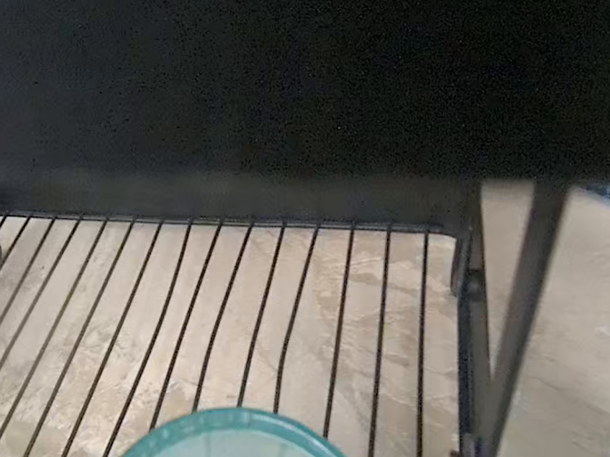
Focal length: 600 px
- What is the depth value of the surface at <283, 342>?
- 11.8 in.
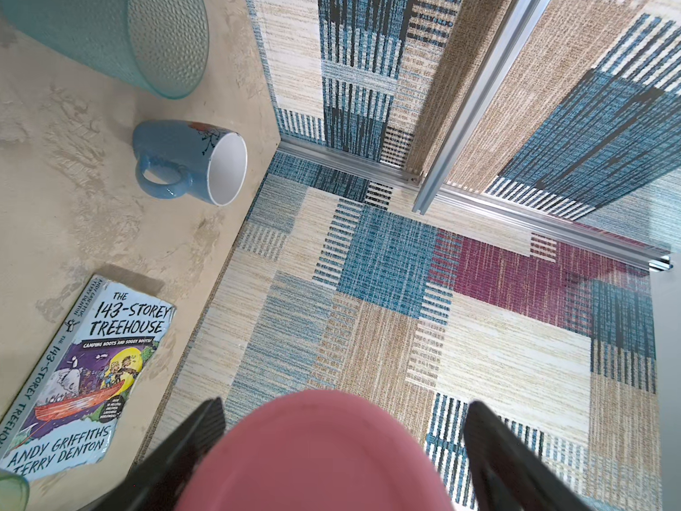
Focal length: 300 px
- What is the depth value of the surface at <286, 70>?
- 22.5 in.
